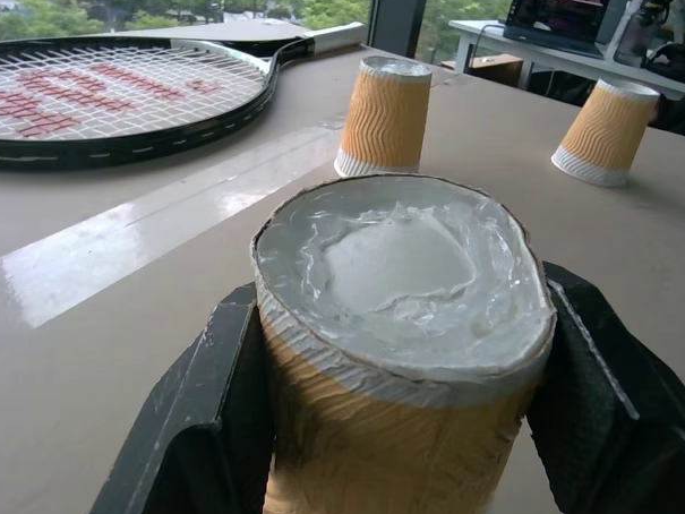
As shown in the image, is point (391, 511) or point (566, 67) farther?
point (566, 67)

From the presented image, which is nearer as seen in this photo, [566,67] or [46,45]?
[46,45]

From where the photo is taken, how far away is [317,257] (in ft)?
0.264

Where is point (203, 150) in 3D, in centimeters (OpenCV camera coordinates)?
(-10.9, -8.4, 35.3)

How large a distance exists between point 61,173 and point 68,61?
20.6 cm

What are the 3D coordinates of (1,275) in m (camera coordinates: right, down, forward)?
(-0.163, 0.009, 0.214)

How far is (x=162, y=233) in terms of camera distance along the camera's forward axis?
258mm

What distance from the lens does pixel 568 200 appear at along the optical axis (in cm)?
37.7

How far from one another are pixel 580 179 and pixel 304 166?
0.266 m

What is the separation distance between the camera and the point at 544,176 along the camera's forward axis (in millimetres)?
416

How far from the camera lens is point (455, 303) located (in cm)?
7.3

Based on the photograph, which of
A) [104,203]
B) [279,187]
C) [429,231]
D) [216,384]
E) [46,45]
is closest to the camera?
[216,384]

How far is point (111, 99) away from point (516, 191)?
34.7 centimetres

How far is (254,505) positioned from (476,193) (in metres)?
0.073

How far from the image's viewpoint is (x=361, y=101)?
0.328 m

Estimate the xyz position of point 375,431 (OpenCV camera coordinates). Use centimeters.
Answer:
(0.5, 2.5, 6.4)

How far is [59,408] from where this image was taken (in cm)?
16.4

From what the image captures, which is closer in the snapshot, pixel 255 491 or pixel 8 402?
pixel 255 491

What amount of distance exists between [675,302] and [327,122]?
0.322 m

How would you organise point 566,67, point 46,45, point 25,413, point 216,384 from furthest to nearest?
1. point 566,67
2. point 46,45
3. point 25,413
4. point 216,384

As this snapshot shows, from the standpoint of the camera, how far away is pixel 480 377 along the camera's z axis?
0.060 meters

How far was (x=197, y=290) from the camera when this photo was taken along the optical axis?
225 millimetres
